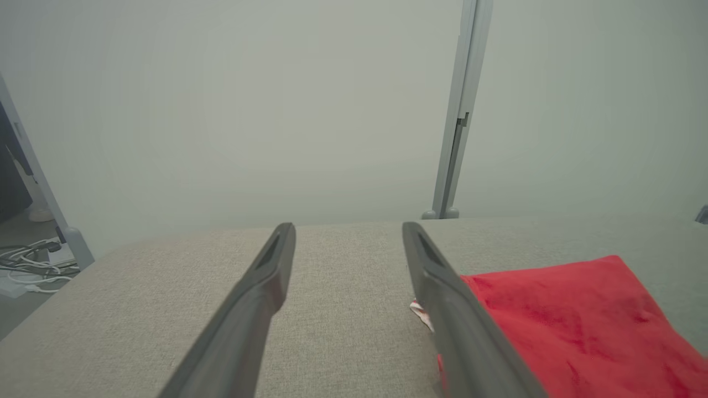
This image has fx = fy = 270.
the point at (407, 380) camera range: 8 inches
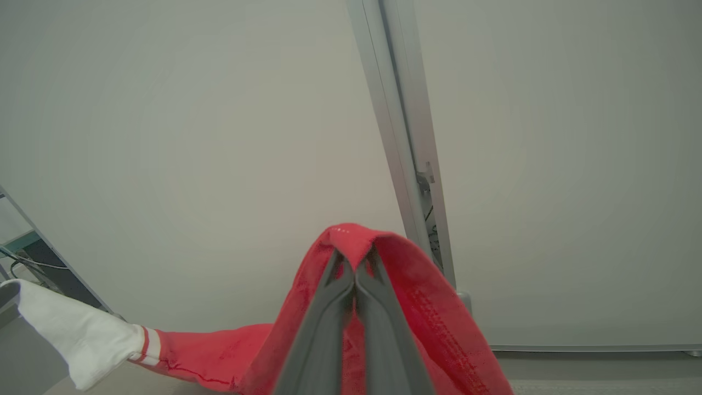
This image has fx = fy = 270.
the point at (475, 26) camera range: 9 inches
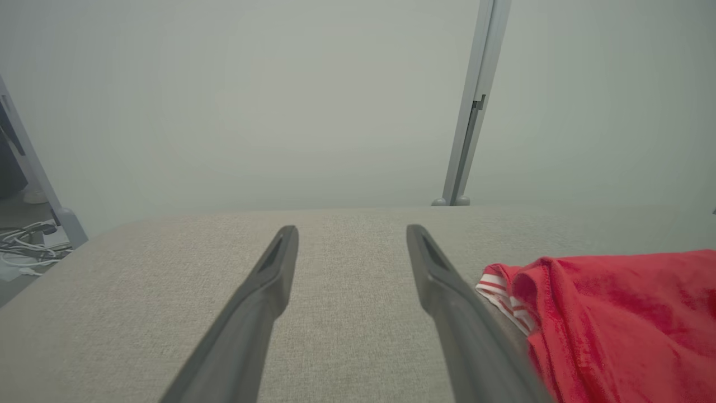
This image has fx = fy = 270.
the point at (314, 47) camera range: 22 inches
